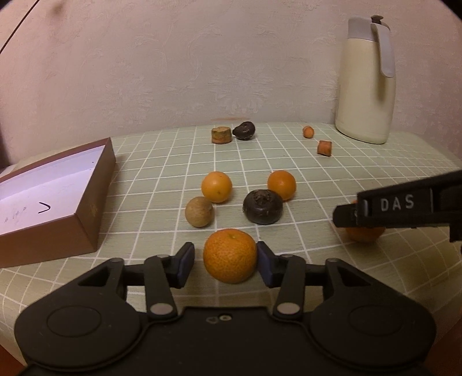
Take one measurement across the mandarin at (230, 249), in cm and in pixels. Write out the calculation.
True size ≈ 3.7 cm
Opposite edges: (230, 228), (230, 283)
Size in pixels = 283 - 228 = 55 px
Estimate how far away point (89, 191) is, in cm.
18.8
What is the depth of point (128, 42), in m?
0.346
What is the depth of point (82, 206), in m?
0.163
